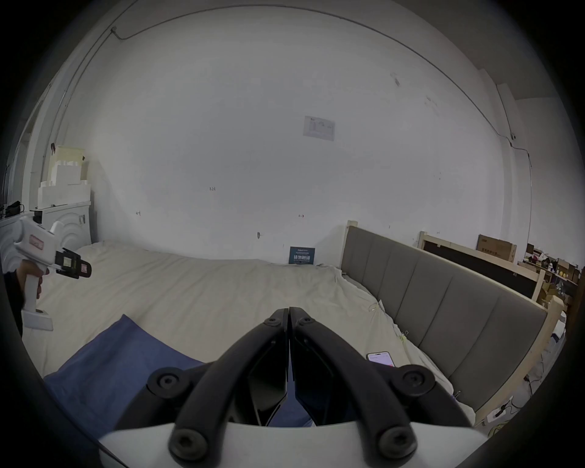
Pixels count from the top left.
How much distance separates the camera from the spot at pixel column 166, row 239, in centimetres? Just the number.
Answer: 103.7
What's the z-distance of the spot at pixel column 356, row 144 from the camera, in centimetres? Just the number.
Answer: 110.3
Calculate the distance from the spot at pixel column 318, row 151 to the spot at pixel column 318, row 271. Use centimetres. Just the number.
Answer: 78.7
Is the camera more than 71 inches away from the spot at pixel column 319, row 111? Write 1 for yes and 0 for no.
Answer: 0
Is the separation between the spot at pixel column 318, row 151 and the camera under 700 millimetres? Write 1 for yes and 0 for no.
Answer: 0
